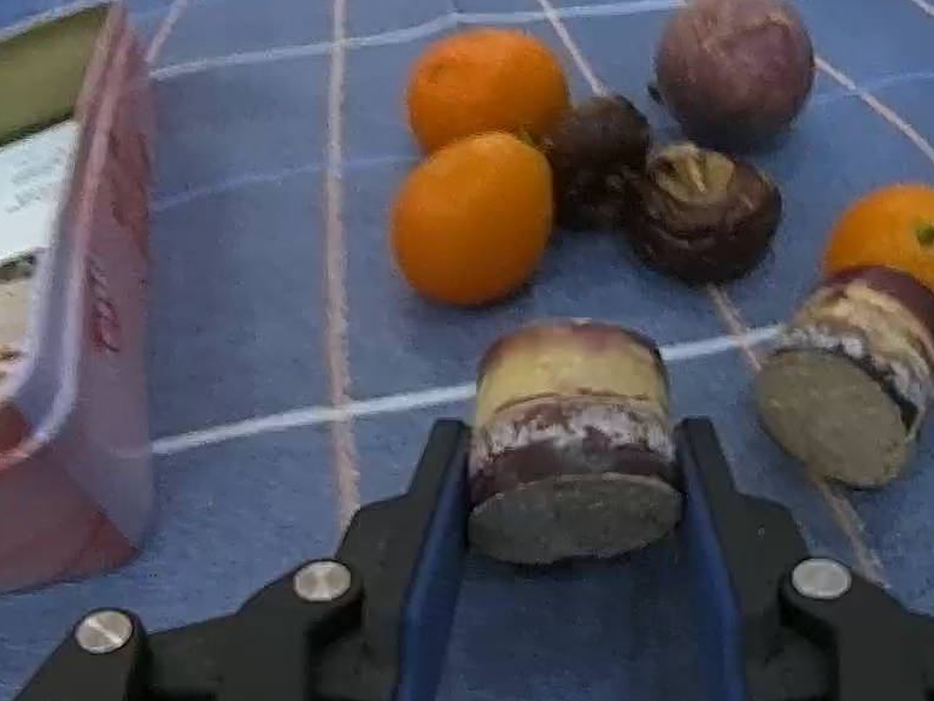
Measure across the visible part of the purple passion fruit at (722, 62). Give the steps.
Actual size ≈ 4.5 cm
Edge pixels: (662, 35), (807, 100)
Apparent size = sqrt((807 - 662)^2 + (100 - 35)^2) = 159 px
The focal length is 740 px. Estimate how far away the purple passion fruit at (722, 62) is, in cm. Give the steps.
Depth = focal length * actual size / apparent size = 740 * 4.5 / 159 = 20.9 cm
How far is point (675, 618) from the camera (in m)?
0.111
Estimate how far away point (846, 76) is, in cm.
25.0
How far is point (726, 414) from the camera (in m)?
0.144
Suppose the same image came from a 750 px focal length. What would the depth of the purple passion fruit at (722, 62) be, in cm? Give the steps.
Depth = focal length * actual size / apparent size = 750 * 4.5 / 159 = 21.2 cm
